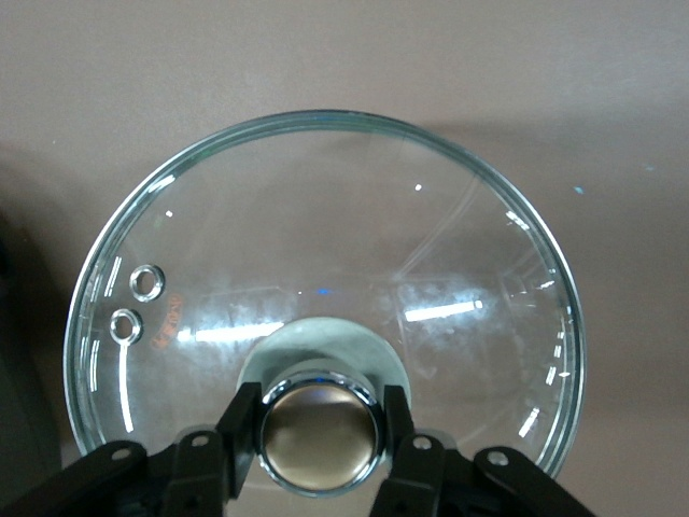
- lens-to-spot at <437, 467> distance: 4.1 in
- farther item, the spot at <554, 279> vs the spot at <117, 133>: the spot at <117, 133>
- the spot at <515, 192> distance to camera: 7.5 in
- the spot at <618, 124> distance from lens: 12.8 in
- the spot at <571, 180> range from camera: 13.3 in
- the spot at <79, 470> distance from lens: 3.9 in
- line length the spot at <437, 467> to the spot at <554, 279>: 5.0 in
